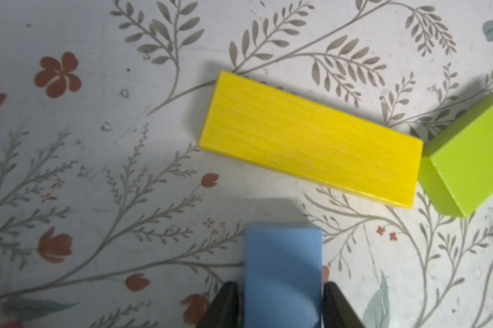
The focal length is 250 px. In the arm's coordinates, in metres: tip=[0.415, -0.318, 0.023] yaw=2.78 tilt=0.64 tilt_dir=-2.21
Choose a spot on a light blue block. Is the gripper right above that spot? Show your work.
Light blue block: pixel (284, 247)
Where the gripper would land: (278, 293)
Gap right in the picture ≈ 0.001 m
Gap up in the picture ≈ 0.018 m
Picture right, in the arm's axes = (cos(yaw), sin(yaw)) = (cos(2.78), sin(2.78)) = (-0.935, 0.354)
Picture up, in the arm's axes = (-sin(yaw), cos(yaw)) = (-0.354, -0.935)
Move = gap right × picture right + gap up × picture up = 0.001 × (-0.935, 0.354) + 0.018 × (-0.354, -0.935) = (-0.007, -0.016) m
Goal = tip + move = (0.415, -0.318) + (-0.007, -0.016) = (0.408, -0.334) m
Length of the move = √((-0.007)² + (-0.016)²) = 0.017 m
Lined up (within 0.02 m)? 0.017 < 0.02, so yes
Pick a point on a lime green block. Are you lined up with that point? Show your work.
Lime green block: pixel (490, 141)
Where the gripper would land: (278, 293)
Gap right in the picture ≈ 0.097 m
Gap up in the picture ≈ 0.058 m
Picture right, in the arm's axes = (cos(yaw), sin(yaw)) = (cos(2.78), sin(2.78)) = (-0.935, 0.354)
Picture up, in the arm's axes = (-sin(yaw), cos(yaw)) = (-0.354, -0.935)
Move = gap right × picture right + gap up × picture up = 0.097 × (-0.935, 0.354) + 0.058 × (-0.354, -0.935) = (-0.111, -0.020) m
Goal = tip + move = (0.415, -0.318) + (-0.111, -0.020) = (0.304, -0.338) m
Length of the move = √((-0.111)² + (-0.020)²) = 0.113 m
Lined up (within 0.02 m)? 0.113 ≥ 0.02, so no
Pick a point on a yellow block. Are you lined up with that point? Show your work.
Yellow block: pixel (265, 126)
Where the gripper would land: (278, 293)
Gap right in the picture ≈ -0.006 m
Gap up in the picture ≈ 0.060 m
Picture right, in the arm's axes = (cos(yaw), sin(yaw)) = (cos(2.78), sin(2.78)) = (-0.935, 0.354)
Picture up, in the arm's axes = (-sin(yaw), cos(yaw)) = (-0.354, -0.935)
Move = gap right × picture right + gap up × picture up = -0.006 × (-0.935, 0.354) + 0.060 × (-0.354, -0.935) = (-0.016, -0.058) m
Goal = tip + move = (0.415, -0.318) + (-0.016, -0.058) = (0.399, -0.376) m
Length of the move = √((-0.016)² + (-0.058)²) = 0.060 m
Lined up (within 0.02 m)? 0.060 ≥ 0.02, so no
